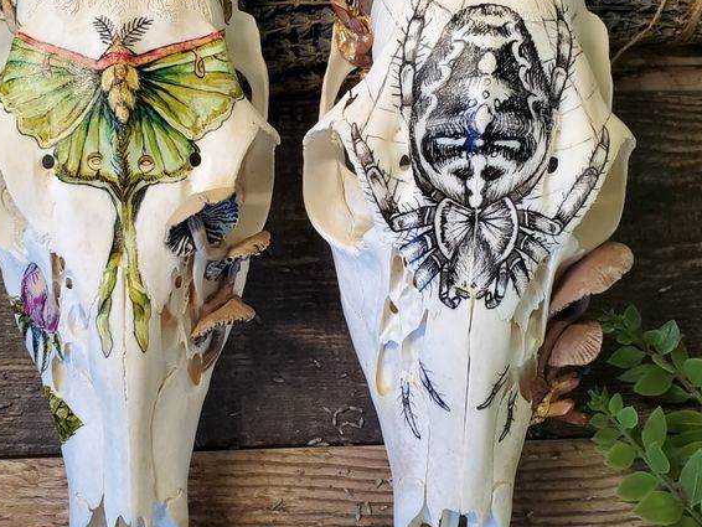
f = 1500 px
Q: dist the skull with luna moth painting located at (120,200) to the skull with spider drawing located at (459,181)? [cm] Return JSON.
A: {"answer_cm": 11.2}
Q: What's the distance from my viewpoint to the skull with luna moth painting located at (120,200)? [cm] Return JSON.
A: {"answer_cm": 49.5}
Q: How far from point (402,350) is the brown mushroom located at (592,274)? [cm] Return JSON.
A: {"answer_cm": 7.0}
